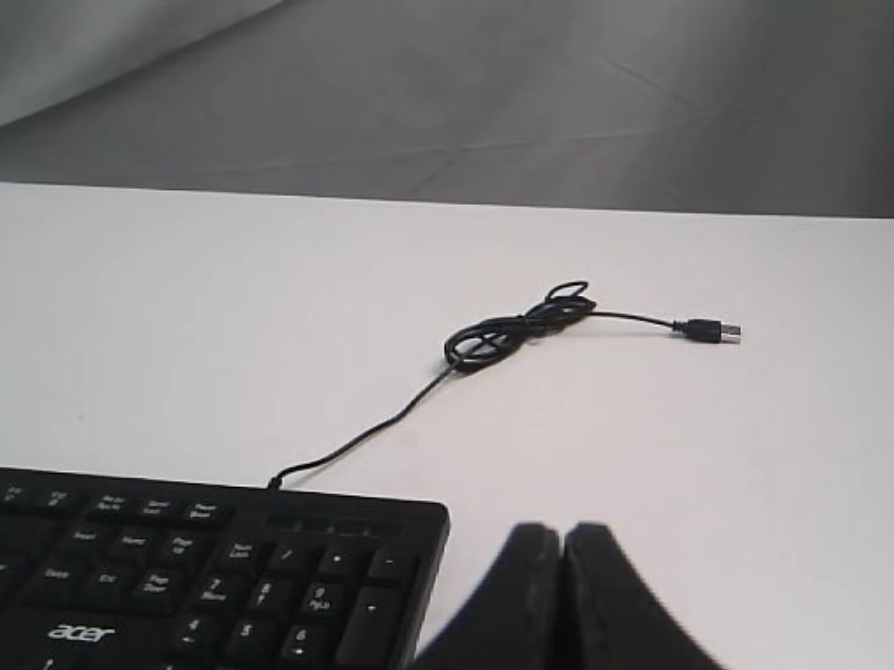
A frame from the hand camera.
Along the camera's viewing axis, the USB plug at (709, 330) is 53 centimeters out.
To bring the tool in line with the keyboard at (182, 619), nudge it left.
For the fingers to line up with the USB plug at (709, 330), the hand should shift 10 centimeters to the right.
Only counting the approach direction, the keyboard at (182, 619) is forward of the fingertip plane by 16 centimeters.
